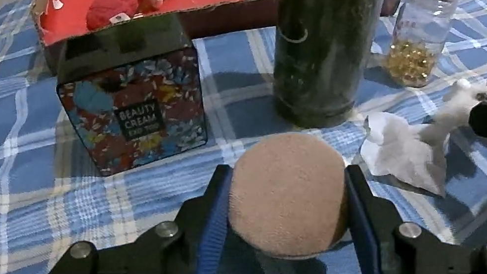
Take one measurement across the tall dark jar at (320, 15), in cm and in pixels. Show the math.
Actual size ≈ 5.3 cm
Edge pixels: (277, 9), (376, 24)
Apparent size = sqrt((376 - 277)^2 + (24 - 9)^2) = 100 px
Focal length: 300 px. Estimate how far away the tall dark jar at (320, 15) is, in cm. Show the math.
Depth = focal length * actual size / apparent size = 300 * 5.3 / 100 = 15.9 cm
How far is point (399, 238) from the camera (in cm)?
7.3
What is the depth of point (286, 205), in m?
0.103
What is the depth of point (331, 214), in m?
0.101
